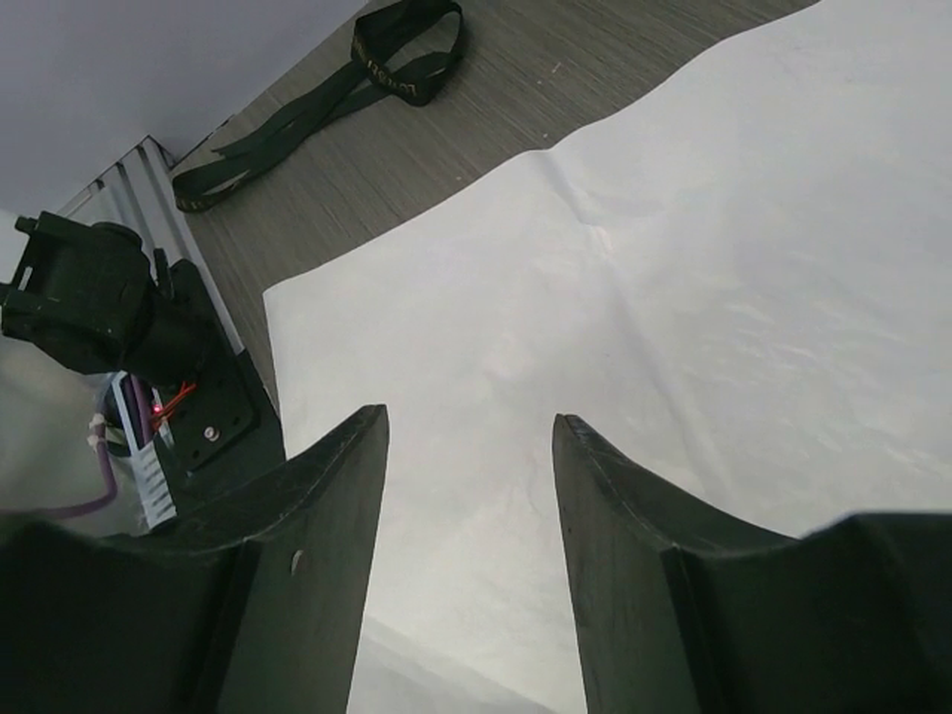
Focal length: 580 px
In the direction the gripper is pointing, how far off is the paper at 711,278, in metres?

0.176 metres

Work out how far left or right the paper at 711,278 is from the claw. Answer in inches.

right 5.6 inches

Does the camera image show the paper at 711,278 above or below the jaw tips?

above

